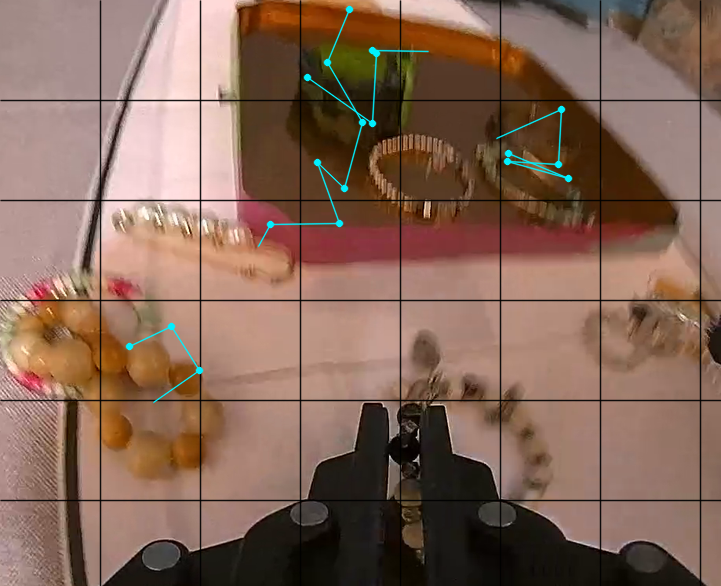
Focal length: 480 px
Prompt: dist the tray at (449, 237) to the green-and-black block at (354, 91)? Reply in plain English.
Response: The distance is about 97 millimeters.

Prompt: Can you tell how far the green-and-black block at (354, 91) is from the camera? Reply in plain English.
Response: The depth is 228 millimeters.

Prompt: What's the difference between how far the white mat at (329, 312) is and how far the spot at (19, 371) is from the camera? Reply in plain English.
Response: I'd say 43 millimeters.

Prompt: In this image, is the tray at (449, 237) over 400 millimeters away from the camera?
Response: no

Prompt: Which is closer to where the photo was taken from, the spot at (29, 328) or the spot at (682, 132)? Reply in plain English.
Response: The nearer one is the spot at (29, 328).

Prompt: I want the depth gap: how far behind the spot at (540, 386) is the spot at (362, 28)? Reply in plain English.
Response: I'd say 178 millimeters.

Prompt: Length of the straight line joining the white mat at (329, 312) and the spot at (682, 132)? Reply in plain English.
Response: Looks like 453 millimeters.

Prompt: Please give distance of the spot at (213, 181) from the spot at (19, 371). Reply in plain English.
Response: Best guess: 113 millimeters.

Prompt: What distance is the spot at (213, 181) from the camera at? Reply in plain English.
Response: I'd estimate 200 millimeters.

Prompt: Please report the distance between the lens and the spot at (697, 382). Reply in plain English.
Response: Depth: 187 millimeters.

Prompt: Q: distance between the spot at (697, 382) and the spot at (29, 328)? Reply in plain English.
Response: approx 276 millimeters

